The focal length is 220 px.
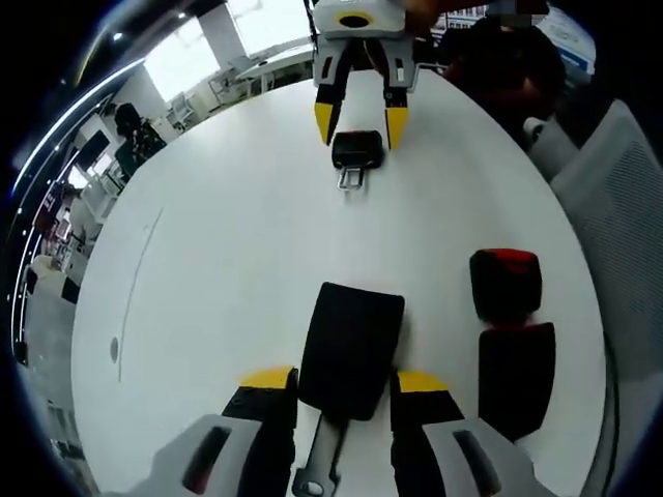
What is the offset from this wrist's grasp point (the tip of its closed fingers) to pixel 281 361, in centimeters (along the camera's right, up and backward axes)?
(-4.6, -1.1, -2.4)

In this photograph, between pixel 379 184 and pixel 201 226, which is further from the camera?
pixel 201 226

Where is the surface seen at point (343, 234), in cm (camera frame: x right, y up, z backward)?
(0.2, 2.3, -17.6)

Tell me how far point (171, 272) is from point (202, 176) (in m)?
0.169

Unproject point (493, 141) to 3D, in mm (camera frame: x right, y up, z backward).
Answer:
(199, 160, -202)

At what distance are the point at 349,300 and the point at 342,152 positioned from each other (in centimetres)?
15.0

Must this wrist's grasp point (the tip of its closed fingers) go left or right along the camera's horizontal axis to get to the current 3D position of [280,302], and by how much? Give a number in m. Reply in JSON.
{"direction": "left", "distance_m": 0.050}

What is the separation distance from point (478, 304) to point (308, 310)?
0.118 metres

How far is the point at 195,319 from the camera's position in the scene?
168 mm

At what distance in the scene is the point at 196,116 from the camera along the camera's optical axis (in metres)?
2.321

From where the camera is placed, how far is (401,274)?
153 mm

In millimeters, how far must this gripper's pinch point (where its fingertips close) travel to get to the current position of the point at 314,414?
47

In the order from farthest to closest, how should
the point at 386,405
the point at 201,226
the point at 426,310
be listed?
the point at 201,226 > the point at 426,310 > the point at 386,405

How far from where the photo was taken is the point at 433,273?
14.8cm

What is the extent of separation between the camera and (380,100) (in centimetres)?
28.1

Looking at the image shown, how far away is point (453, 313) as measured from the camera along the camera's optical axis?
13.3 centimetres

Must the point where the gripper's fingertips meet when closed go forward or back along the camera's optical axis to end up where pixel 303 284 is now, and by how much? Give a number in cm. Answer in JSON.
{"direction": "forward", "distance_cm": 4.8}

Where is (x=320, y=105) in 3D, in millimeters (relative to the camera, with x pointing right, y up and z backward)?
(-21, 158, -177)

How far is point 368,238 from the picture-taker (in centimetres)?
17.0

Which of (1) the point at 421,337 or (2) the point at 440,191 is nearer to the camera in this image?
(1) the point at 421,337

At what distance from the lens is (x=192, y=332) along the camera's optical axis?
0.162 meters

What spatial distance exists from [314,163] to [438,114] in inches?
7.94

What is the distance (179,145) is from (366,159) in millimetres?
568

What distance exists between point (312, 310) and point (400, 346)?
66 millimetres

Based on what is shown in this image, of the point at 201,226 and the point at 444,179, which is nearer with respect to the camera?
the point at 444,179

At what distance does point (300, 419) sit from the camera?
119 mm

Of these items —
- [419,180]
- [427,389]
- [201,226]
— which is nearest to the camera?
[427,389]
